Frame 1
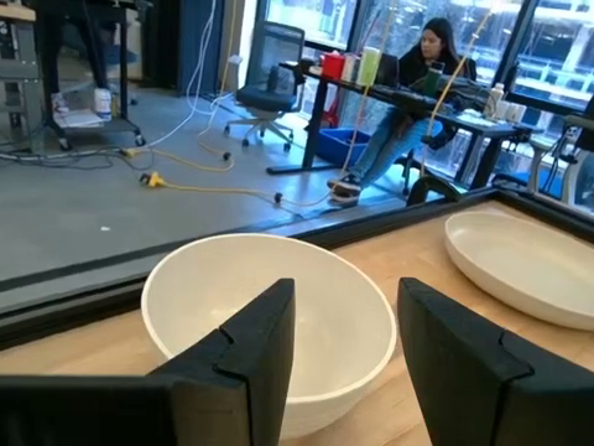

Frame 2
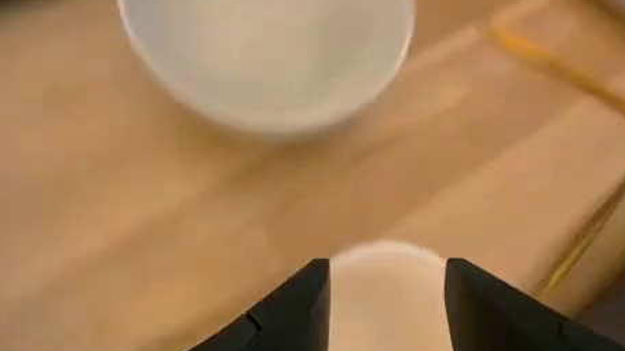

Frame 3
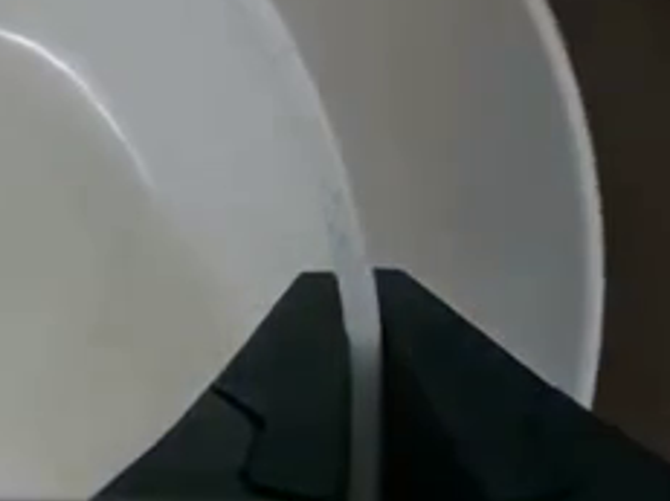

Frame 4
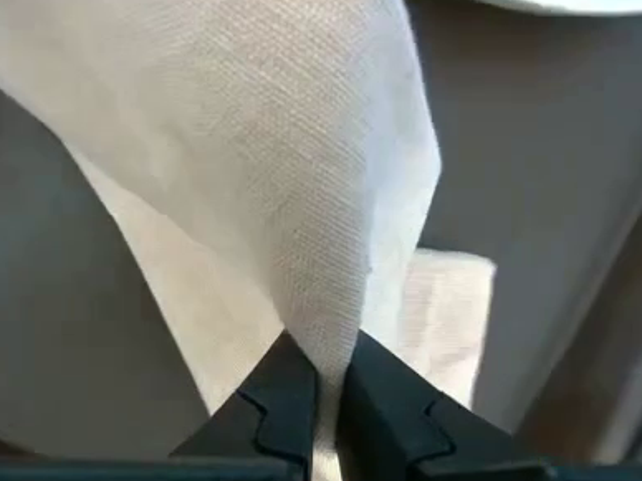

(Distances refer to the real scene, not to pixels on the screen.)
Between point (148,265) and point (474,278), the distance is 0.1 m.
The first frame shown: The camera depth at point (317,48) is 4.0 m.
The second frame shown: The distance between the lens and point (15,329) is 0.2 m.
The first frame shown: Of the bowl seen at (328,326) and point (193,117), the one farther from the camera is point (193,117).
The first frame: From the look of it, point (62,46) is 2.6 m from the camera.
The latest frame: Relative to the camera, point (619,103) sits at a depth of 0.2 m.
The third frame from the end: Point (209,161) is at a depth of 0.3 m.
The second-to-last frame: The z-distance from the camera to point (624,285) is 0.2 m.
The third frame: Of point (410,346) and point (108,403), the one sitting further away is point (108,403).
